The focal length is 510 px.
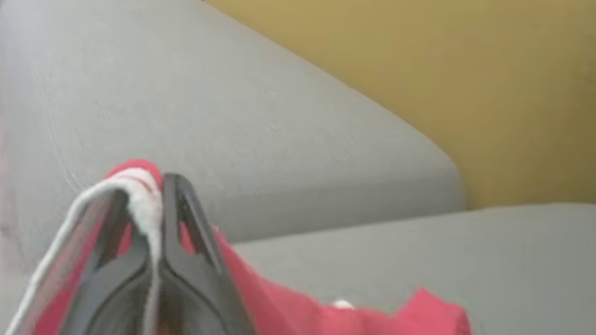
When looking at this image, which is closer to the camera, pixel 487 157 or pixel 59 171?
pixel 59 171

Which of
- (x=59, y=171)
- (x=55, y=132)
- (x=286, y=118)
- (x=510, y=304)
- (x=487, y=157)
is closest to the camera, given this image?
(x=510, y=304)

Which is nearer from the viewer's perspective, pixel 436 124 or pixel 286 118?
pixel 286 118

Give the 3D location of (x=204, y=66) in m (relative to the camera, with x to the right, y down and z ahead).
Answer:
(-0.147, -0.164, 0.806)

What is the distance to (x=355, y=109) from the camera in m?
0.799

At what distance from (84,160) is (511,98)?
563 millimetres

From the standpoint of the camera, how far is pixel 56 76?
2.364 ft

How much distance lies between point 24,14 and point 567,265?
1062mm

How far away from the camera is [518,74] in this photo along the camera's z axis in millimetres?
754

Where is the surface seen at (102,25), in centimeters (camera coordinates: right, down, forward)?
(-36.7, -27.6, 91.3)

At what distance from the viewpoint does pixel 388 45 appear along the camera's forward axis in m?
0.926

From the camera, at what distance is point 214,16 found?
1177 mm

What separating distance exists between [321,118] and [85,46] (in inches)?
16.63

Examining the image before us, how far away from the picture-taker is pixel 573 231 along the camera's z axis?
23.13 inches

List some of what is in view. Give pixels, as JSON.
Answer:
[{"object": "red-and-white hem", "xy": [139, 183]}]

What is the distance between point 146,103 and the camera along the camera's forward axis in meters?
0.651

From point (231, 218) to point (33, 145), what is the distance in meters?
0.297

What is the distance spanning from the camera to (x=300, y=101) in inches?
29.89
